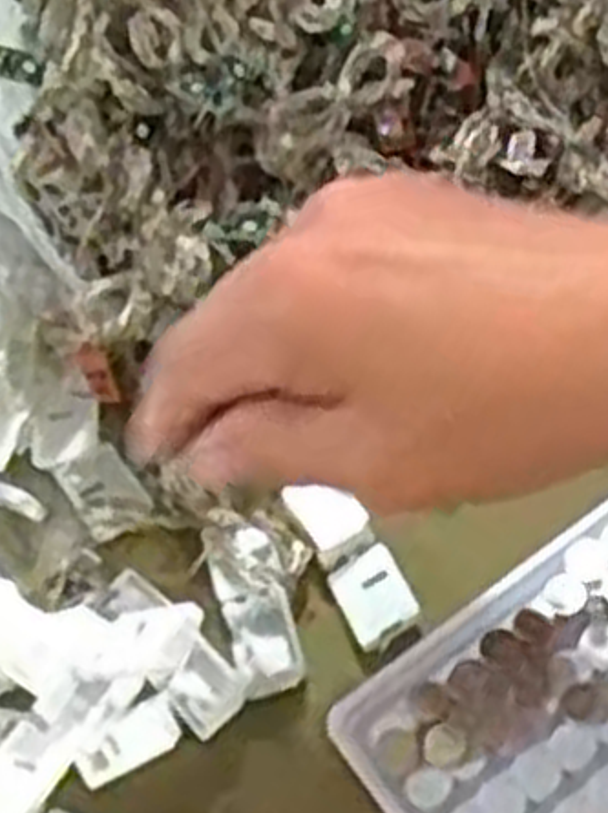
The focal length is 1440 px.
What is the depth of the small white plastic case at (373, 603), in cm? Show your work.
Endpoints: (349, 558), (396, 638)
Real span ≈ 2.6 cm
Span in the image = sqrt((396 - 349)^2 + (638 - 558)^2) = 93 px
Distance from the camera = focal length * real span / span in the image = 1440 * 2.6 / 93 = 40.3 cm
